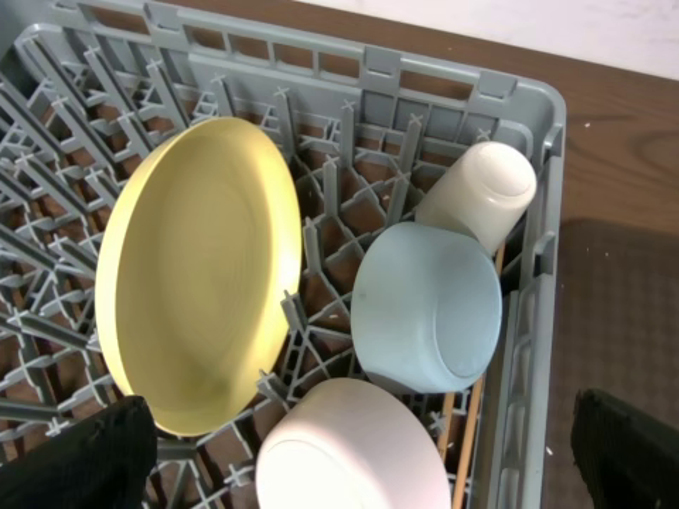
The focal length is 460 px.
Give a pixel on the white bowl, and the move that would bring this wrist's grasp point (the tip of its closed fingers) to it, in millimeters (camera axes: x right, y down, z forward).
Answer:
(354,453), offset (5, 67, 137)

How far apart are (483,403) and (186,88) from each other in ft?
1.280

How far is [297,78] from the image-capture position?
414 millimetres

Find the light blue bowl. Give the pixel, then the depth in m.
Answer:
(429, 306), 0.258 m

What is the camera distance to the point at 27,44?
40.6 centimetres

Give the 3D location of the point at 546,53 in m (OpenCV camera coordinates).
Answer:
(0.234, -0.227, 0.506)

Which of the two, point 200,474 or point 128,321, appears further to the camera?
point 200,474

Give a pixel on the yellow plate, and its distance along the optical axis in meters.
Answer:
(198, 269), 0.283 meters

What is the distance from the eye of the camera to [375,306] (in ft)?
0.887

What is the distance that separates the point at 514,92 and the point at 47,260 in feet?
1.316

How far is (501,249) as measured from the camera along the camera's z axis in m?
0.377

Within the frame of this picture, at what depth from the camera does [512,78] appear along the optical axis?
358 mm

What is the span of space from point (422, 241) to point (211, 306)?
0.460 ft

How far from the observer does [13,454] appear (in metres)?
0.339

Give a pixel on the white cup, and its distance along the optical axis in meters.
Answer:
(485, 191), 0.314 meters

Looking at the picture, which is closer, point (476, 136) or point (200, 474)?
point (200, 474)

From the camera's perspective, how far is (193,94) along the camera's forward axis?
0.454 metres

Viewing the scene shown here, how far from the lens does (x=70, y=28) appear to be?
437mm

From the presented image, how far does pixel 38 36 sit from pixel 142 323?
0.345 m

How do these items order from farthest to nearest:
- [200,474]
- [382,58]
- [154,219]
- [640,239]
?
1. [640,239]
2. [382,58]
3. [200,474]
4. [154,219]

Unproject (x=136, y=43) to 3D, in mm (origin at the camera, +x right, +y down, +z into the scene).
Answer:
(-190, -198, 435)
